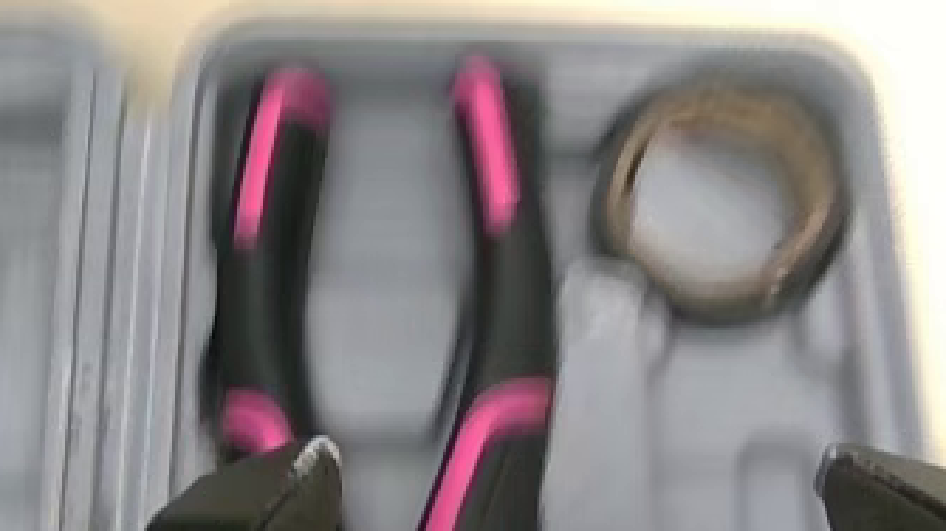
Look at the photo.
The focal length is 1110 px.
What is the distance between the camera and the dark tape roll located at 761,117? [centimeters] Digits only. 19.2
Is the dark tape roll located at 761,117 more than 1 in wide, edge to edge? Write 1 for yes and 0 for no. 1
